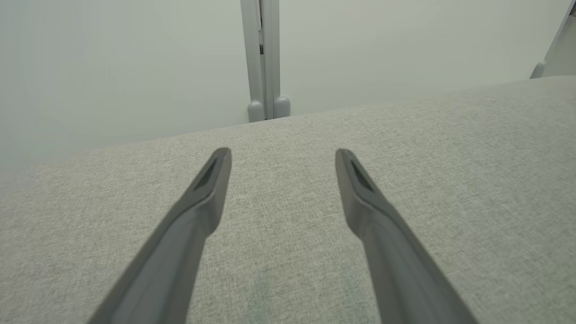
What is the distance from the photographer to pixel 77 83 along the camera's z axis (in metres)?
0.477

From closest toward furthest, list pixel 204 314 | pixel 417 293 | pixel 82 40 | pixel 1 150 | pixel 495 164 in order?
pixel 417 293 < pixel 204 314 < pixel 495 164 < pixel 82 40 < pixel 1 150

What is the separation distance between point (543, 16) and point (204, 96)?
1.025 metres

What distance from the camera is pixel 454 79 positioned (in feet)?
2.590

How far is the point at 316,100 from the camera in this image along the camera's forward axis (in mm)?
679

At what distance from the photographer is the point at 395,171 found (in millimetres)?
220

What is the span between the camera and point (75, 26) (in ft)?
1.381

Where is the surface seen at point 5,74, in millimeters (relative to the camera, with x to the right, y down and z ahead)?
(-532, -164, 425)

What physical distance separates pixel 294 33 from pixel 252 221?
19.66 inches

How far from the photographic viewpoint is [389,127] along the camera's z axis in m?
0.284

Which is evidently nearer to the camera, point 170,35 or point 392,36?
point 170,35

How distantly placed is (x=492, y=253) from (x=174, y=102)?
584mm

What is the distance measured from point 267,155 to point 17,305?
0.193 m

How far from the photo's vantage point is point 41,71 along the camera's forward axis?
0.444 metres

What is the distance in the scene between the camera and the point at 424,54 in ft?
2.295

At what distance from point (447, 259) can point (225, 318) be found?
0.129m

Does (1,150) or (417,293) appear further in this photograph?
(1,150)

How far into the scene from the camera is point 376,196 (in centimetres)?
8.5

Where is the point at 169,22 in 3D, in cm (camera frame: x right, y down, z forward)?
(-22.9, -27.0, 46.8)

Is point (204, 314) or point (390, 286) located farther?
point (204, 314)

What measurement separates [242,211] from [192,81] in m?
0.456

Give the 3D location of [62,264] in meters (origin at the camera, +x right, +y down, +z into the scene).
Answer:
(-0.142, 0.065, 0.155)

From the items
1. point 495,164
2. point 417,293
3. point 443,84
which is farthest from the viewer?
point 443,84
